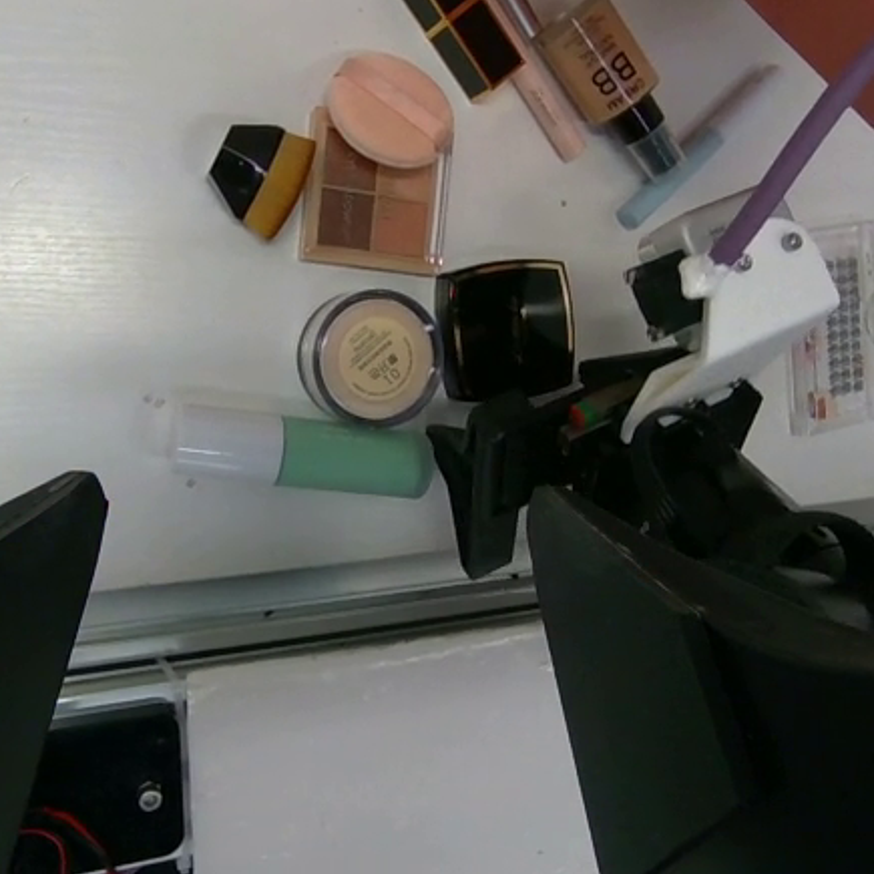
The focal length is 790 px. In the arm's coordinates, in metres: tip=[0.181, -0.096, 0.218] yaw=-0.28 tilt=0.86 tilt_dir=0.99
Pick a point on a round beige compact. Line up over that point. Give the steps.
Round beige compact: at (368, 346)
Spot straight below the gripper: (179, 410)
Offset right in the picture ≈ 0.079 m
Offset up in the picture ≈ 0.028 m
Picture right, in the arm's axes = (cos(yaw), sin(yaw)) = (cos(-0.28), sin(-0.28)) = (0.961, -0.276)
Picture up, in the arm's axes = (-sin(yaw), cos(yaw)) = (0.276, 0.961)
Move = offset right × picture right + offset up × picture up = 0.079 × (0.961, -0.276) + 0.028 × (0.276, 0.961) = (0.084, 0.005) m
Target = tip + move = (0.181, -0.096) + (0.084, 0.005) = (0.265, -0.091) m
Length of the move = √(0.084² + 0.005²) = 0.084 m
Already lined up (within 0.02 m)? 0.084 ≥ 0.02, so no
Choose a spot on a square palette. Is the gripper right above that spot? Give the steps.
Square palette: at (372, 215)
Spot straight below the gripper: (179, 410)
Offset right in the picture ≈ 0.087 m
Offset up in the picture ≈ 0.088 m
Picture right, in the arm's axes = (cos(yaw), sin(yaw)) = (cos(-0.28), sin(-0.28)) = (0.961, -0.276)
Picture up, in the arm's axes = (-sin(yaw), cos(yaw)) = (0.276, 0.961)
Move = offset right × picture right + offset up × picture up = 0.087 × (0.961, -0.276) + 0.088 × (0.276, 0.961) = (0.108, 0.061) m
Target = tip + move = (0.181, -0.096) + (0.108, 0.061) = (0.289, -0.035) m
Length of the move = √(0.108² + 0.061²) = 0.124 m
Lined up (within 0.02 m)? 0.124 ≥ 0.02, so no
